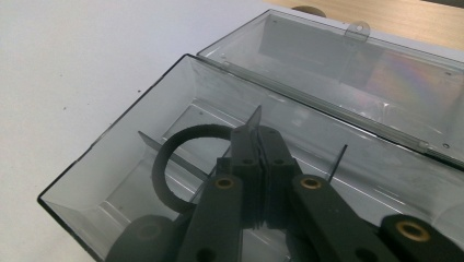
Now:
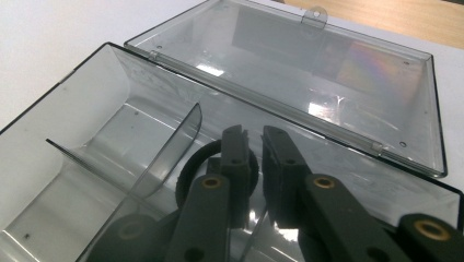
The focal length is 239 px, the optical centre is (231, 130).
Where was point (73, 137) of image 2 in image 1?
[154, 130]
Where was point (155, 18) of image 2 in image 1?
[212, 31]
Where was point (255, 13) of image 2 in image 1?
[301, 27]
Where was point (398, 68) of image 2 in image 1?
[440, 78]
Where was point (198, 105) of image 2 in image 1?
[260, 107]
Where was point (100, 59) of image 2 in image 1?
[180, 67]
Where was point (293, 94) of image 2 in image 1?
[339, 100]
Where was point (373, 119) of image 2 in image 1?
[415, 124]
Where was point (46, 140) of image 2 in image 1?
[138, 131]
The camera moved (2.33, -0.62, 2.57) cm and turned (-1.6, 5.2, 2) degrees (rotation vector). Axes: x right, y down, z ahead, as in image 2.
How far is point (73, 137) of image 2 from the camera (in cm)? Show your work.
Same point in image 1: (154, 130)
Lens distortion: small
Corrected for the turn = (154, 130) rotated by (1.6, -5.2, -2) degrees = (129, 126)
Parallax in x = 129 − 73 = 56 px
Pixels from centre = 129 − 231 = -102 px
Depth = (focal length × move right − pixels from centre × move ahead) ÷ parallax = (239 × 2.33 − (-102) × 2.57) ÷ 56 = (556.87 − (-262.14)) ÷ 56 = 819.01 ÷ 56 = 14.6 cm
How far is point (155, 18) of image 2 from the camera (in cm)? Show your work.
Same point in image 1: (212, 31)
Lens distortion: small
Corrected for the turn = (212, 31) rotated by (1.6, -5.2, -2) degrees = (186, 23)
Parallax in x = 186 − 155 = 31 px
Pixels from centre = 186 − 231 = -45 px
Depth = (focal length × move right − pixels from centre × move ahead) ÷ parallax = (239 × 2.33 − (-45) × 2.57) ÷ 31 = (556.87 − (-115.65)) ÷ 31 = 672.52 ÷ 31 = 21.7 cm
